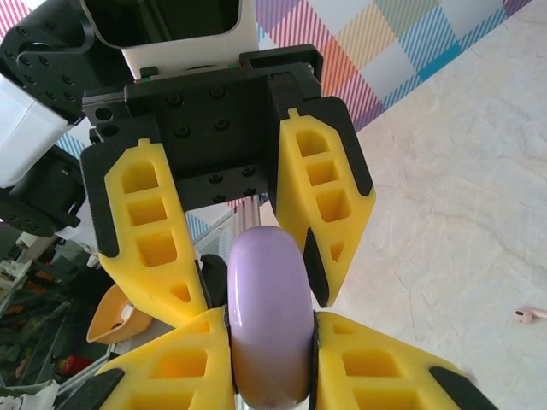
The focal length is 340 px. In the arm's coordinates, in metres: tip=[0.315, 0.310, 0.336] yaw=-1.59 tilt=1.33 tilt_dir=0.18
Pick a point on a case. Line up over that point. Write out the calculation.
Case: at (267, 317)
Going straight down, the gripper lands at: (274, 332)
Offset right in the image ≈ 0.011 m, after correcting for the viewing angle (in raw pixels, the point is left of the landing spot)
Offset up in the image ≈ -0.007 m, after correcting for the viewing angle (in raw pixels, the point is above the landing spot)
Image right, in the arm's axes = (cos(yaw), sin(yaw)) = (cos(-1.59), sin(-1.59)) = (-0.019, -1.000)
Image up, in the arm's axes = (-sin(yaw), cos(yaw)) = (1.000, -0.019)
Move = offset right × image right + offset up × image up = 0.011 × (-0.019, -1.000) + (-0.007) × (1.000, -0.019) = (-0.007, -0.011) m
New position = tip + move = (0.315, 0.310) + (-0.007, -0.011) = (0.308, 0.299) m
Length of the move = √((-0.007)² + (-0.011)²) = 0.013 m
Lined up before the move (within 0.02 m)? 0.013 < 0.02, so yes
